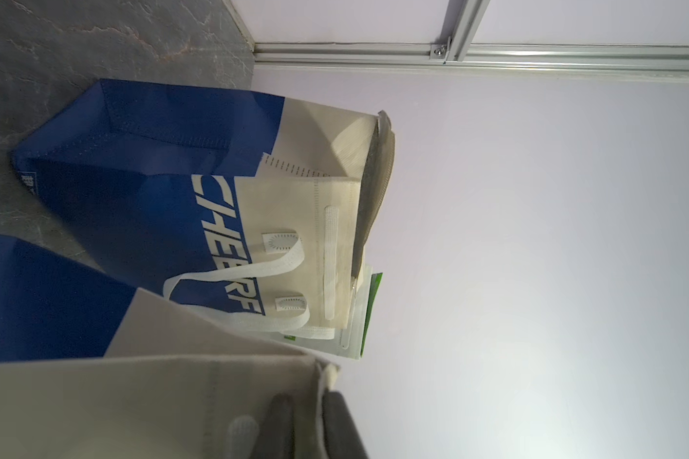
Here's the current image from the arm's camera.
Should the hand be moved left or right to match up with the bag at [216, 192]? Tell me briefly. left
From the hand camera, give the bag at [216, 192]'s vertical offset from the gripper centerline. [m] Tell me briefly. About 0.008 m up.
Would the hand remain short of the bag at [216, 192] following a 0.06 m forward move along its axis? Yes
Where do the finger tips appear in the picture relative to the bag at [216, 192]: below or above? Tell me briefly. The finger tips appear below the bag at [216, 192] in the picture.
